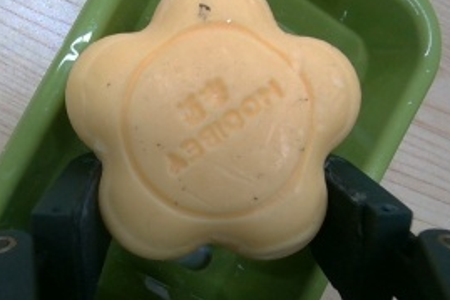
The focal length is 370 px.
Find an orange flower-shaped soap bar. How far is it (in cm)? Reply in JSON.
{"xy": [213, 101], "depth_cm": 7.0}
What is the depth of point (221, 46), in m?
0.069
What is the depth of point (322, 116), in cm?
7.4
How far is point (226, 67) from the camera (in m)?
0.069
